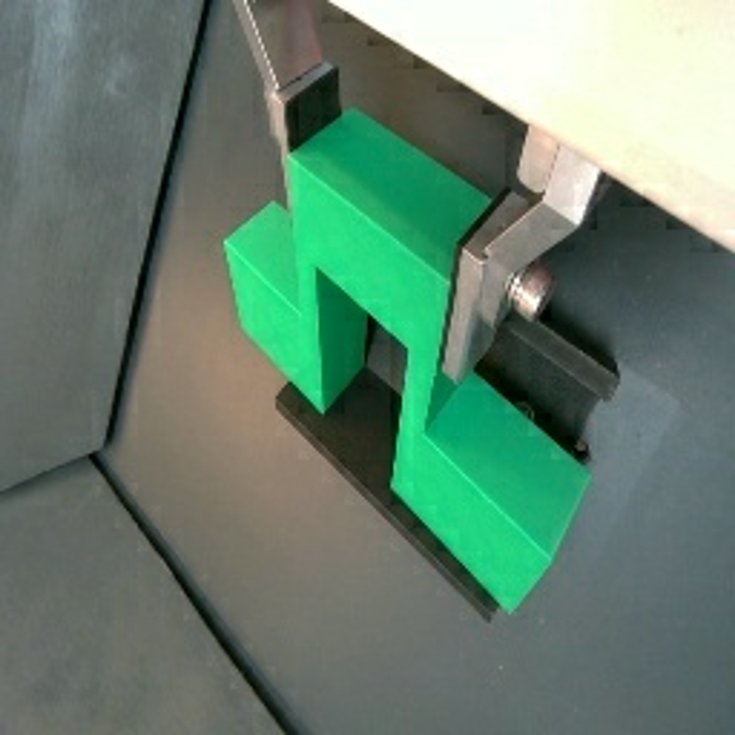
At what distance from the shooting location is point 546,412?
18.9 cm

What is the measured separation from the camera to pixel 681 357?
17.0 centimetres

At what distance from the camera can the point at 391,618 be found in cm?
23.8

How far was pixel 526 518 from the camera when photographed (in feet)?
0.474

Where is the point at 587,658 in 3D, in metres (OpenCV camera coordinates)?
(0.099, 0.095, 0.193)

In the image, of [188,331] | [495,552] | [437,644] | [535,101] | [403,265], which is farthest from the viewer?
[188,331]

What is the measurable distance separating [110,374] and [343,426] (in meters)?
0.208

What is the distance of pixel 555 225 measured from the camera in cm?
9.4

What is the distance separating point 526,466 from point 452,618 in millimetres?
97

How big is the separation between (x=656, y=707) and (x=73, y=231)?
0.367 metres

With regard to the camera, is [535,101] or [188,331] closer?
[535,101]

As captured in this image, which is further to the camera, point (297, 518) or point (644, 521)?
point (297, 518)

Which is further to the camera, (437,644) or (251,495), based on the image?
(251,495)

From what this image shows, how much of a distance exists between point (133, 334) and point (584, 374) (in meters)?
0.301

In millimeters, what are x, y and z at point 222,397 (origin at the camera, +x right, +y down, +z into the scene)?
(-88, 15, 287)

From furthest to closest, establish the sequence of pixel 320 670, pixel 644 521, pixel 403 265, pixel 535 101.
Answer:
pixel 320 670 → pixel 644 521 → pixel 403 265 → pixel 535 101

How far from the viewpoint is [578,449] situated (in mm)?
188

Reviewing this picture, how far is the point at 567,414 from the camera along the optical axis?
0.185 meters

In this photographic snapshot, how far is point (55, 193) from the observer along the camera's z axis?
0.279 metres

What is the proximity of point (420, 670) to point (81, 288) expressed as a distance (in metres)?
0.279

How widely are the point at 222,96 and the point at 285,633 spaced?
0.818 ft

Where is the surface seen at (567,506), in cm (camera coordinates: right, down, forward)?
(6.9, 3.5, 14.8)

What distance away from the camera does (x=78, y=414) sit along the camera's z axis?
32.8cm
